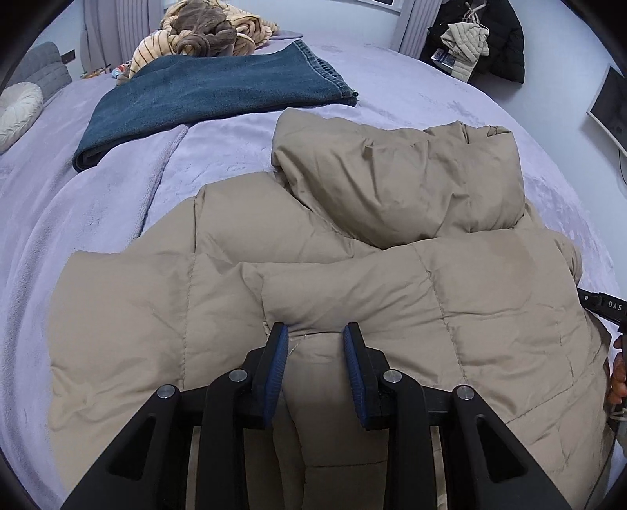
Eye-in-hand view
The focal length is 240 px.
Between the beige puffer jacket near column 353, row 283 and the surface at column 428, row 217, the one more in the foreground is the beige puffer jacket near column 353, row 283.
In the comparison between the surface at column 255, row 137 and the surface at column 435, row 399, the closer to the camera is the surface at column 435, row 399.
The z-distance from the camera to the surface at column 416, row 274 is 12.4 centimetres.
Comparing how far the surface at column 156, row 113 and the surface at column 431, row 228 are from the camera, the farther is the surface at column 156, row 113.
Straight-line distance, the beige puffer jacket near column 353, row 283 to the surface at column 435, row 399: 6.6 centimetres.
